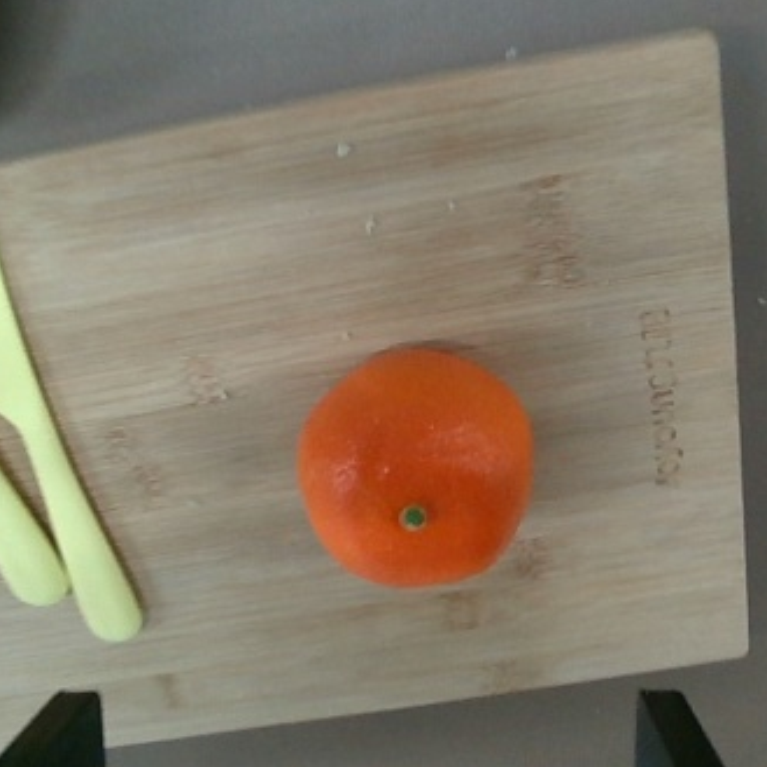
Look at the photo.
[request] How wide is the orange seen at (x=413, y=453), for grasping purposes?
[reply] about 7.0 cm
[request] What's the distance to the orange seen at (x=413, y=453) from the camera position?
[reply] about 26.1 cm
